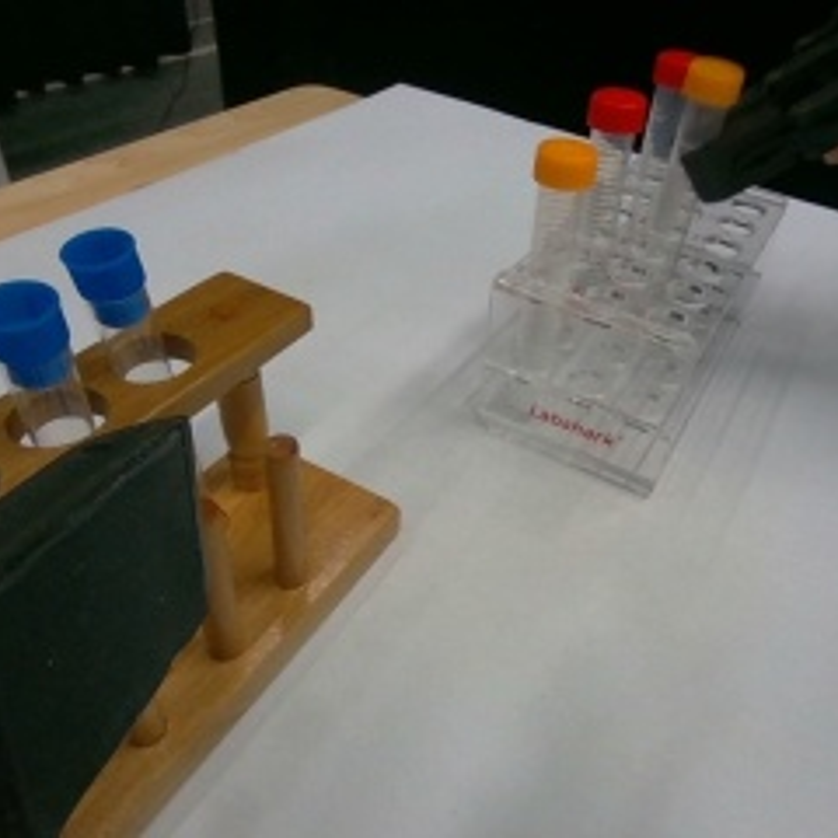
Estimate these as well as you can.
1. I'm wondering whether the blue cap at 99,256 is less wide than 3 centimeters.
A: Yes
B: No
A: Yes
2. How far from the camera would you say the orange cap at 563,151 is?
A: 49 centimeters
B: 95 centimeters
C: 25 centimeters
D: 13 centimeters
C: 25 centimeters
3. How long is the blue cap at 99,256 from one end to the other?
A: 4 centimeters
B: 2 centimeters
B: 2 centimeters
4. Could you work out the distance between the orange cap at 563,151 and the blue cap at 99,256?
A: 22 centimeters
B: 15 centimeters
B: 15 centimeters
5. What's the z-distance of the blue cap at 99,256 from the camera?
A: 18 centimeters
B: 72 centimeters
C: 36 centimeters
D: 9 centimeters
A: 18 centimeters
